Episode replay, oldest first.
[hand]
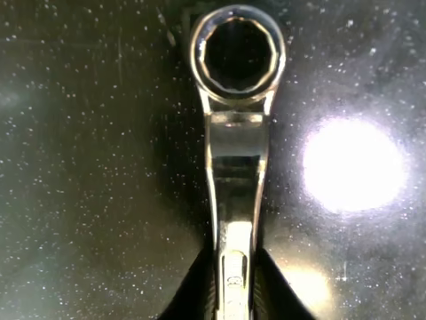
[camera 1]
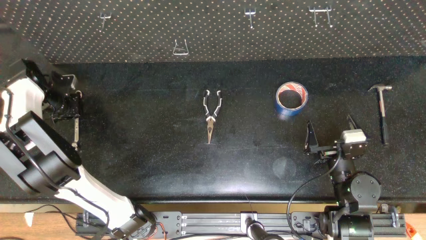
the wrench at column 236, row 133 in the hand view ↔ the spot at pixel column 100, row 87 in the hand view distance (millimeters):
40
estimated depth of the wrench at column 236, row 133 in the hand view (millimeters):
74
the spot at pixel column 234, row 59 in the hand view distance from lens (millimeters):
71
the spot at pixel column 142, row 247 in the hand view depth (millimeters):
100
